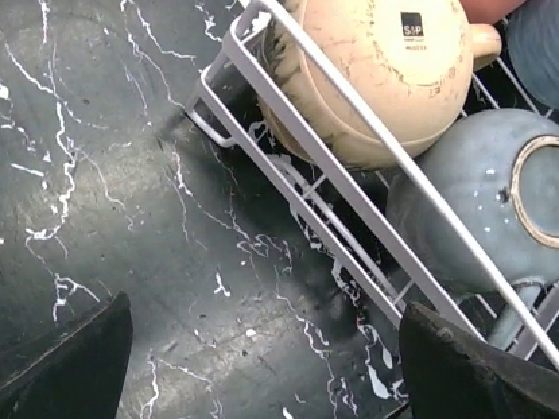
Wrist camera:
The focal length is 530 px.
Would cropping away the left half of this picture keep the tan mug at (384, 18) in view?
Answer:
Yes
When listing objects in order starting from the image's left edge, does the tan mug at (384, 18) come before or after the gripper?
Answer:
After
